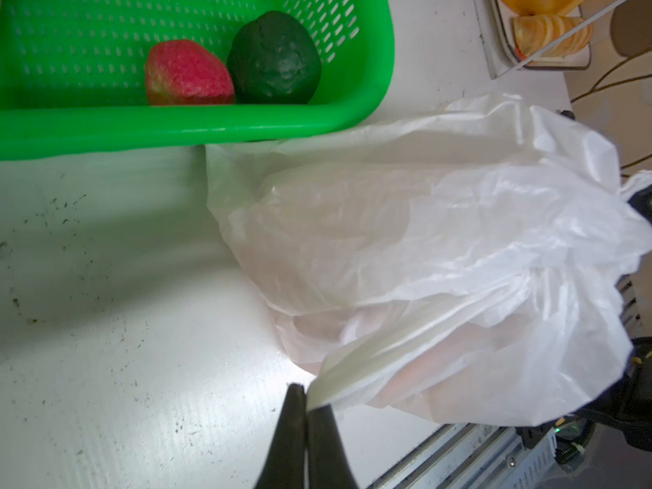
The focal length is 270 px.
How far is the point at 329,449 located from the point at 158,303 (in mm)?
169

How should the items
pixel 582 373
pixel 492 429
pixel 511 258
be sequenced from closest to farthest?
1. pixel 511 258
2. pixel 582 373
3. pixel 492 429

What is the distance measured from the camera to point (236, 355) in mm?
206

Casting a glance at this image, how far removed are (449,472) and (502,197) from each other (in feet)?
1.030

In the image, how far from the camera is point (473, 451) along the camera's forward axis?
315 mm

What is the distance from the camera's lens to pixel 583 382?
128 mm

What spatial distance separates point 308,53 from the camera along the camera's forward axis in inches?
7.24

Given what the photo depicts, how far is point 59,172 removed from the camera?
0.165 metres

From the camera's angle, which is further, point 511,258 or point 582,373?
point 582,373

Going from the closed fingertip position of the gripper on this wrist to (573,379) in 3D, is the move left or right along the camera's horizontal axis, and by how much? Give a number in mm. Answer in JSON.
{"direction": "right", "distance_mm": 116}

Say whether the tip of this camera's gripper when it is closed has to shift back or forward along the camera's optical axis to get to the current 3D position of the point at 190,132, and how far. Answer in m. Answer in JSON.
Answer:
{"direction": "forward", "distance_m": 0.027}

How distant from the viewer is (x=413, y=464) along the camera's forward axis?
0.900 ft

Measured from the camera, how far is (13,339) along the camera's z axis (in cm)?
14.8

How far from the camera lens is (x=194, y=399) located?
19.0 centimetres

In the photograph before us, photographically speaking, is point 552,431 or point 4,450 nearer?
point 4,450

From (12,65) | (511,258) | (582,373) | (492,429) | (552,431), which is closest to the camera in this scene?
(511,258)

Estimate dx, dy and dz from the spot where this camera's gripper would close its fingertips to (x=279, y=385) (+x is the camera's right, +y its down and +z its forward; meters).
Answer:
(-0.031, 0.056, 0.126)

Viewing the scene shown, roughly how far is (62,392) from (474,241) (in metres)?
0.237

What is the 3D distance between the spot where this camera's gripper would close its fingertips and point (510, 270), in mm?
83

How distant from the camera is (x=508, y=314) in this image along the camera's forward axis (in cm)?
11.0

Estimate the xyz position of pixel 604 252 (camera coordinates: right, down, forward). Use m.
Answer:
(0.109, 0.003, 0.115)

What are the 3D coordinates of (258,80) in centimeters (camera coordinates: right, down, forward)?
(-4.6, -10.2, 17.9)

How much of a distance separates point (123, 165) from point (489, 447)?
44.9cm

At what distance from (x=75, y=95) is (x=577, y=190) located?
0.277 meters

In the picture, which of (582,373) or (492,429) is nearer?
(582,373)

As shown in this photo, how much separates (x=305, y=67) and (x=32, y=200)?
0.629ft

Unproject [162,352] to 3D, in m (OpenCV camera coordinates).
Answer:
(-0.115, 0.071, 0.183)
